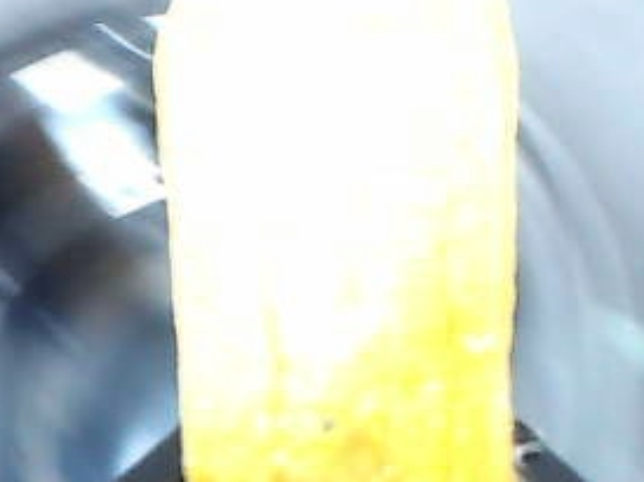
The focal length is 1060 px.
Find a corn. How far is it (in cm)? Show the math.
Location: (339, 243)
Endpoints: (177, 348), (511, 341)
Apparent size = sqrt((511 - 177)^2 + (348 - 341)^2) = 334 px
Real size ≈ 3.4 cm
Distance = focal length * real size / apparent size = 1060 * 3.4 / 334 = 10.8 cm
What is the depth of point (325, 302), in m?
0.100
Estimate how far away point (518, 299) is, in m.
0.430
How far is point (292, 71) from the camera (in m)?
0.102
